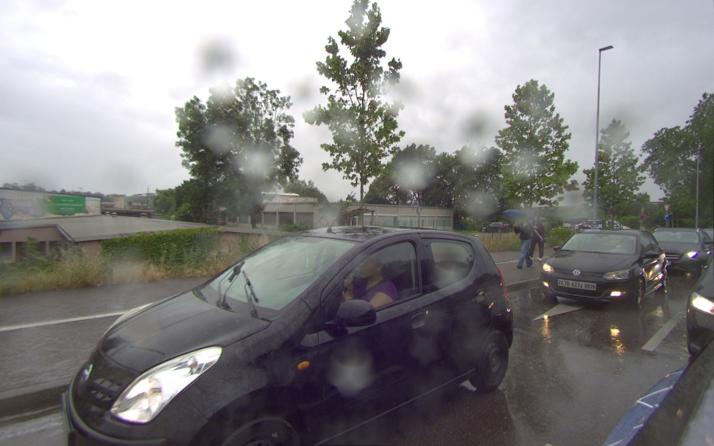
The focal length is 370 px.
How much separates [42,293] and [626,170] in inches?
1284

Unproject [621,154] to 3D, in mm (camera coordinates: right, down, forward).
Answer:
(20136, -4622, 27578)

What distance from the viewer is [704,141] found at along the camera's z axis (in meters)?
47.8

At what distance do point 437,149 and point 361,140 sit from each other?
70.3 metres

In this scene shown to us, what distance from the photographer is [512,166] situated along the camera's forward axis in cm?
2042

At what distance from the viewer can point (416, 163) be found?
240ft

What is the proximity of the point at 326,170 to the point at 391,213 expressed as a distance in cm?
4455

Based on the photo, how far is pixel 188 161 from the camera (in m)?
35.5

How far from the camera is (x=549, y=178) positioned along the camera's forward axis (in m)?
18.5

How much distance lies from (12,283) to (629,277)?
10.3 metres

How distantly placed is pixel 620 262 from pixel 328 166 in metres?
8.07

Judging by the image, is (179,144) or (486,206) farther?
(486,206)

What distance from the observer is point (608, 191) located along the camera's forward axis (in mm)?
28407

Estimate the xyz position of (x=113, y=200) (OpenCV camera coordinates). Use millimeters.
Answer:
(-37995, -2720, 58670)

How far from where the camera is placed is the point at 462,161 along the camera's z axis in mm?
65788

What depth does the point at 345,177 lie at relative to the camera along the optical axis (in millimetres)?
13581

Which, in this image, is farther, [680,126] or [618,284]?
[680,126]

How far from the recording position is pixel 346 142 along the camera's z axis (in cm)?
1124

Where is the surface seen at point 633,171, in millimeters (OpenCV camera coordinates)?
(20786, -3384, 27241)

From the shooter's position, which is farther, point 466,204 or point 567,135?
point 466,204

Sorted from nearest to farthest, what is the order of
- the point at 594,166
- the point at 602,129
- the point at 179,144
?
the point at 602,129 → the point at 594,166 → the point at 179,144

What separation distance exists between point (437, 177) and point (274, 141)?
130 ft

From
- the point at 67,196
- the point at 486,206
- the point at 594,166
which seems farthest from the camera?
the point at 486,206
